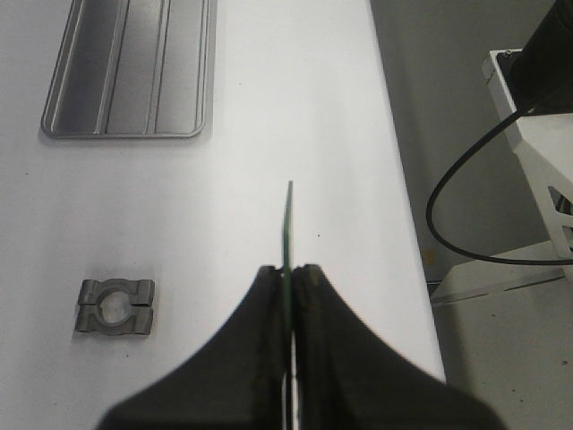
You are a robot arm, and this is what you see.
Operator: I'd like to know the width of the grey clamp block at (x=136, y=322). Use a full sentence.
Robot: To fit around the grey clamp block at (x=136, y=322), the fingers should spread 5 centimetres.
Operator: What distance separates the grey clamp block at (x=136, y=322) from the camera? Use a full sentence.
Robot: The estimated depth of the grey clamp block at (x=136, y=322) from the camera is 32 centimetres.
